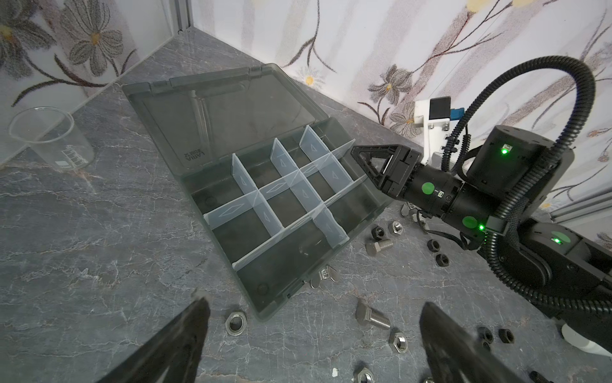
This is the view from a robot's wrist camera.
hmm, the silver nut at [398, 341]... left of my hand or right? For the silver nut at [398, 341], it's right.
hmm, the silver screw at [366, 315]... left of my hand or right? For the silver screw at [366, 315], it's right.
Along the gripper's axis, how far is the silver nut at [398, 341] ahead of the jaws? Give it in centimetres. Looks like 12.8 centimetres.
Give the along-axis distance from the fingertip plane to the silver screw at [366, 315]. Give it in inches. About 5.2 inches along the axis.
